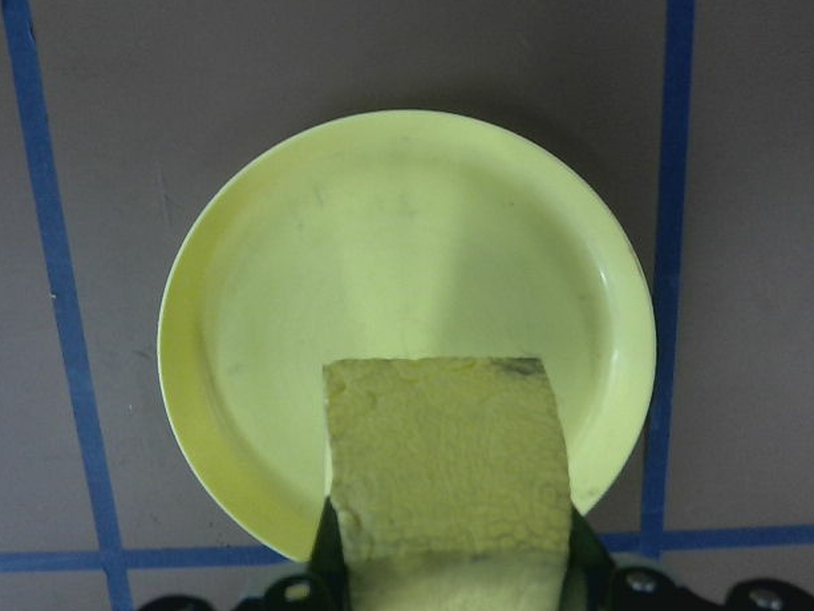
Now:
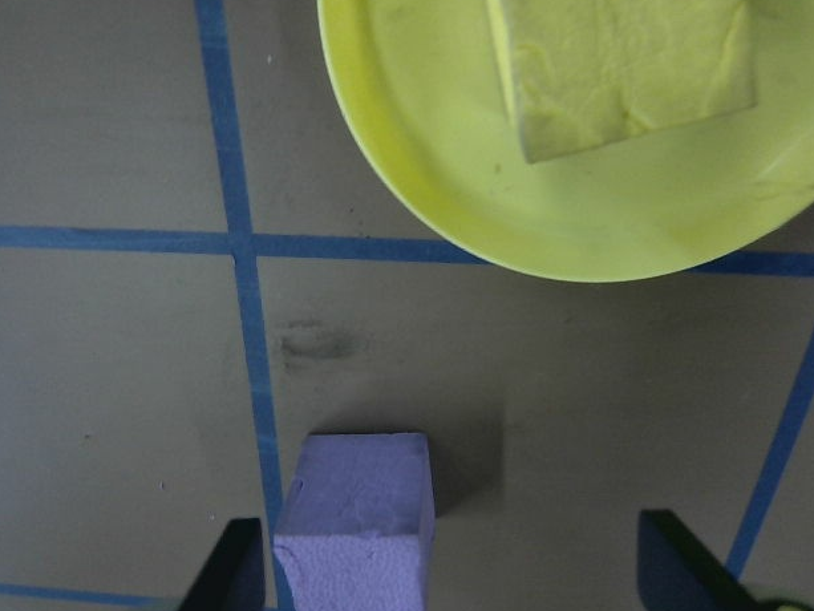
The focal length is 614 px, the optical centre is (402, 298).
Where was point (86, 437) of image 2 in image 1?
out of view
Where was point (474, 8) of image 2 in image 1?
[299, 363]
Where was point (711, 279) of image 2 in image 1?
hidden
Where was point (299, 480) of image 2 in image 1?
out of view
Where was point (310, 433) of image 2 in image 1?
out of view
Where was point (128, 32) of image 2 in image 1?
[7, 392]
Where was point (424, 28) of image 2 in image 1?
[259, 380]
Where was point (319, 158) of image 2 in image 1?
[179, 483]
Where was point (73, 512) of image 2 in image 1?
out of view
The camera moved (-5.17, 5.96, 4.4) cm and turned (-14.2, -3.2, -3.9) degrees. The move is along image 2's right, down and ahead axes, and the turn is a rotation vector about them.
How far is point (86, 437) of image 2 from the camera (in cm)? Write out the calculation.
Same point in image 1: out of view, so can't triangulate
Depth ≈ 31.4 cm
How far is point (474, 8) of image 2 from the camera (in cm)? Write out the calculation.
Same point in image 1: (299, 363)
Lens distortion: small
Corrected for the turn = (299, 363) rotated by (14.2, 3.2, 3.9) degrees = (335, 204)
Parallax in y = 204 - 8 = 196 px
Pixels from centre = 204 - 298 = -94 px
Depth = (focal length × move down - pixels from centre × move ahead) / parallax = (614 × 5.96 - (-94) × 4.4) / 196 = (3659.44 - (-413.6)) / 196 = 4073.04 / 196 = 20.8 cm
